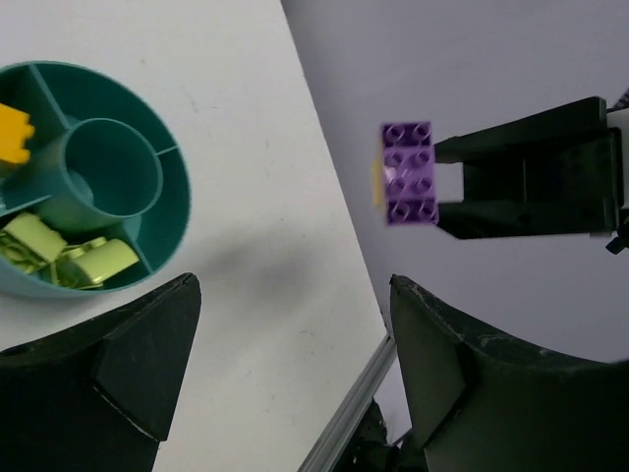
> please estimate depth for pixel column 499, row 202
Estimated at 25.1 cm.
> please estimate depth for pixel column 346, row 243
Estimated at 68.7 cm.
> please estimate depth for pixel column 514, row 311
Estimated at 68.5 cm.
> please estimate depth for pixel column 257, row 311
Estimated at 48.0 cm.
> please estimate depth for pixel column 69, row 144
Estimated at 24.9 cm.
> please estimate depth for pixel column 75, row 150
Estimated at 26.8 cm.
